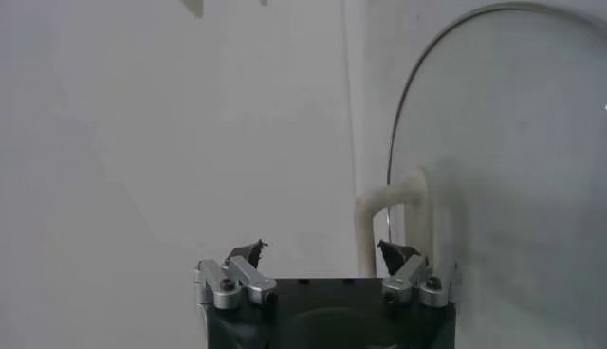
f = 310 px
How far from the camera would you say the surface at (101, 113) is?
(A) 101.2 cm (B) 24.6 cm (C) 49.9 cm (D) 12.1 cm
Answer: (C)
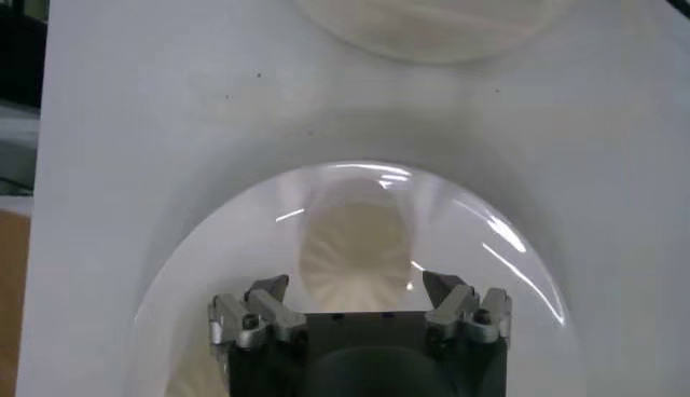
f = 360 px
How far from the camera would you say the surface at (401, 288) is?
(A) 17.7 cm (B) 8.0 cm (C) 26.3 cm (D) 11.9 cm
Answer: (C)
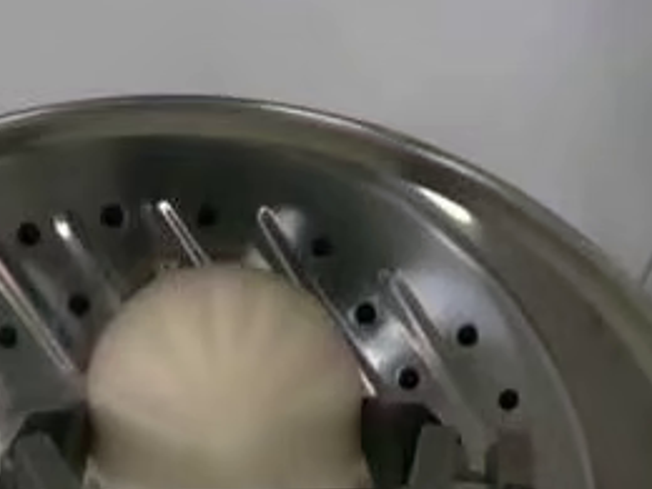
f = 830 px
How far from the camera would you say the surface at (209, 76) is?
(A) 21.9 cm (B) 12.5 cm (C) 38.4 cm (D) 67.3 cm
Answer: (C)
